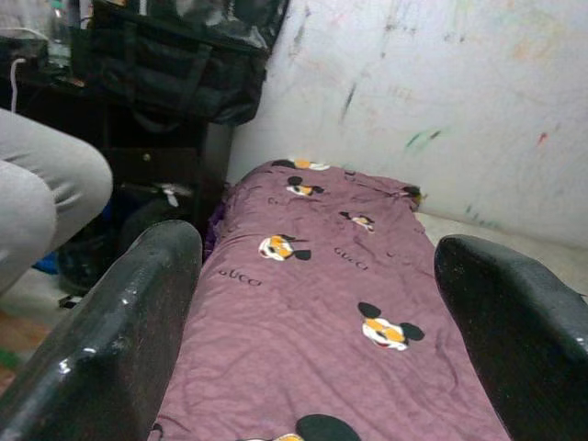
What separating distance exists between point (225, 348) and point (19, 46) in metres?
1.07

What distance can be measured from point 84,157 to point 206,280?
32.9 centimetres

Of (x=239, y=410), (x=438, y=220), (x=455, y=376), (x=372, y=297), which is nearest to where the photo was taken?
(x=239, y=410)

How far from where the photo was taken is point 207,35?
939 millimetres

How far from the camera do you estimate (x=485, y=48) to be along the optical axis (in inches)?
49.37

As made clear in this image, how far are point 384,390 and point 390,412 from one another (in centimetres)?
3.9

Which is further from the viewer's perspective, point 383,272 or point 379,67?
point 379,67

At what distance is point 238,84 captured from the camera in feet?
3.23

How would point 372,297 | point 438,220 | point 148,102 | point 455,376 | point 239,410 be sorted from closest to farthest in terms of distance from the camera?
point 239,410 < point 455,376 < point 372,297 < point 148,102 < point 438,220

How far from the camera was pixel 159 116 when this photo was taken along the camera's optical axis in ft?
3.30

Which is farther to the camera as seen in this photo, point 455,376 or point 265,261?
point 265,261

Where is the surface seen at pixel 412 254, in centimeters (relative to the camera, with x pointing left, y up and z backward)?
(-33.2, -9.9, -104.7)

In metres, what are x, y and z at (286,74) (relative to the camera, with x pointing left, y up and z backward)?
(0.029, 0.508, -1.310)

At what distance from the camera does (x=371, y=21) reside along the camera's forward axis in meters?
1.24

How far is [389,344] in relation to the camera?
703 mm

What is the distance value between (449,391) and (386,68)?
1055mm

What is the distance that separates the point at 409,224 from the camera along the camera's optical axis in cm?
124.8

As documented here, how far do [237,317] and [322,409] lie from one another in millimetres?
225

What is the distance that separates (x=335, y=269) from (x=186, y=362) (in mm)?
426

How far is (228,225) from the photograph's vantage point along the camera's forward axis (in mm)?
1062

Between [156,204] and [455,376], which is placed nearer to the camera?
[455,376]

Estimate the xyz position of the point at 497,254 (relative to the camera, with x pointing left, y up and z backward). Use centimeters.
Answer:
(-4.4, -0.7, -8.0)

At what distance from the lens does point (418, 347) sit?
0.71 meters
